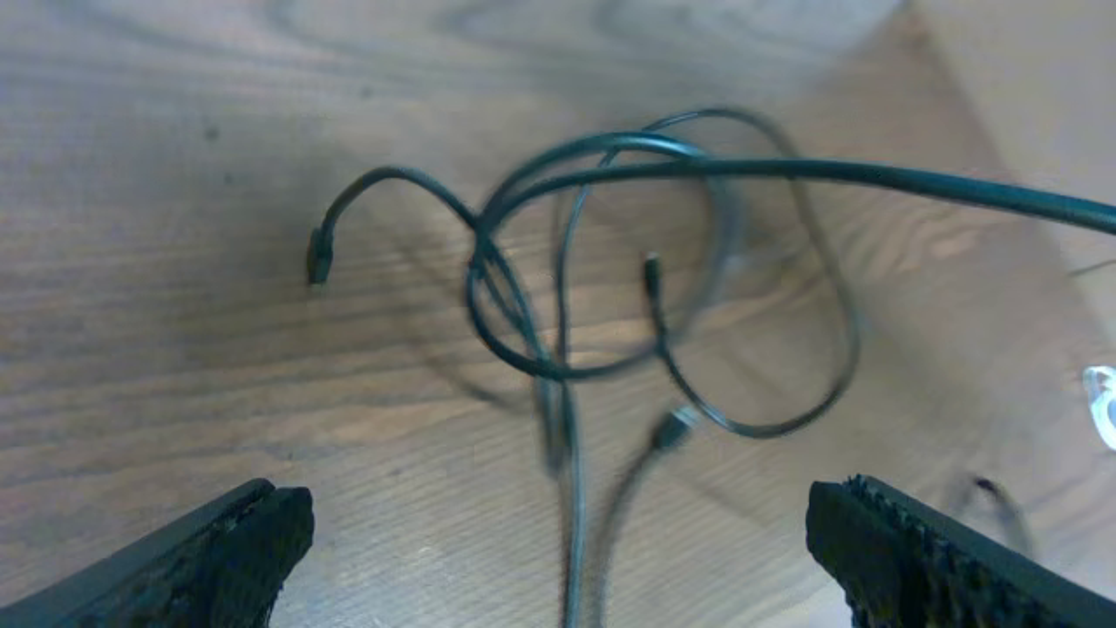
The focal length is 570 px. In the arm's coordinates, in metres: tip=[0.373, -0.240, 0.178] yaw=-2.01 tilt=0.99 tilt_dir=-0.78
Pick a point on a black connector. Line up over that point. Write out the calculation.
Black connector: at (319, 250)
Spot straight below the gripper: (368, 557)
Error right in the picture ≈ -0.045 m
Error up in the picture ≈ 0.138 m
Picture right, in the arm's axes = (cos(yaw), sin(yaw)) = (cos(-2.01), sin(-2.01)) = (-0.425, -0.905)
Picture up, in the arm's axes = (-sin(yaw), cos(yaw)) = (0.905, -0.425)
Move = error right * picture right + error up * picture up = -0.045 * (-0.425, -0.905) + 0.138 * (0.905, -0.425) = (0.144, -0.018) m
Target = tip + move = (0.373, -0.240) + (0.144, -0.018) = (0.517, -0.258) m
Length of the move = sqrt(0.144^2 + (-0.018)^2) = 0.145 m
Already lined up (within 0.02 m)? 0.145 >= 0.02, so no
